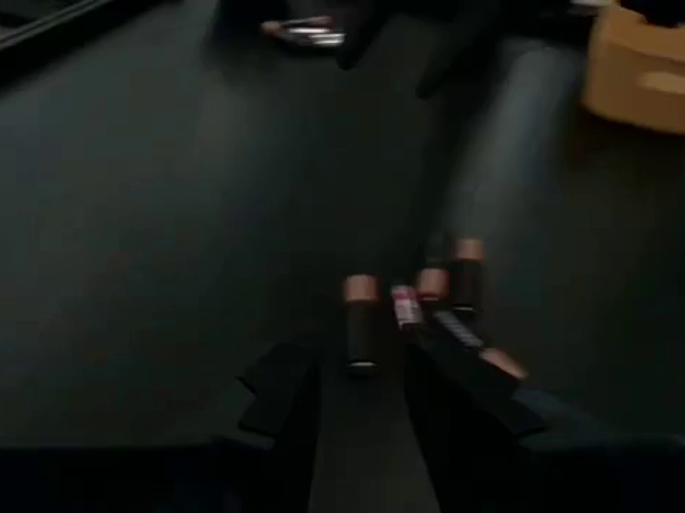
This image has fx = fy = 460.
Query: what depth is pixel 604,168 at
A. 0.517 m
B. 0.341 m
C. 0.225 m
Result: B.
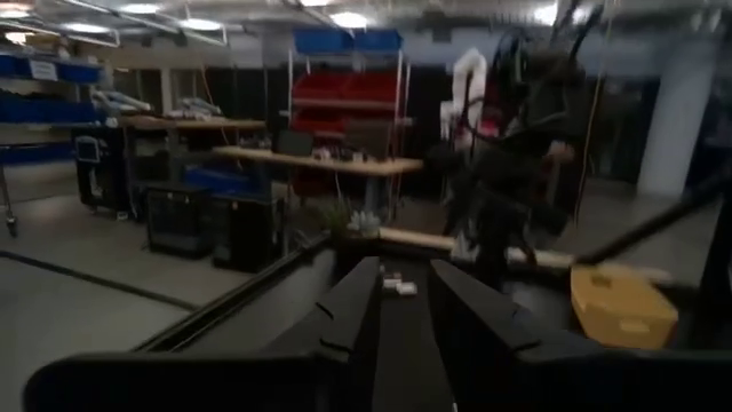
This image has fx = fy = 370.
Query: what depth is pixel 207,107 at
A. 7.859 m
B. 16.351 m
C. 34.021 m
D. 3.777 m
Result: D.
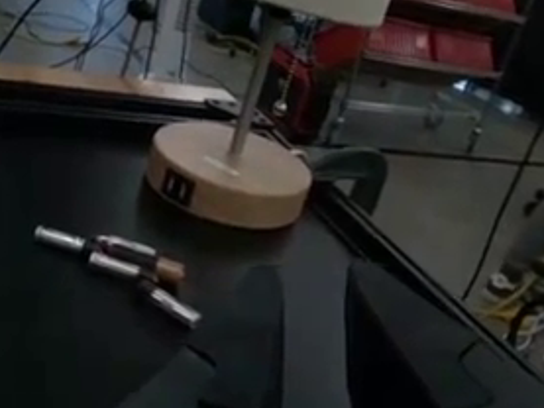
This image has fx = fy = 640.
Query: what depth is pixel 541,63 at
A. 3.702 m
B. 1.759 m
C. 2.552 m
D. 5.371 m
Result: A.
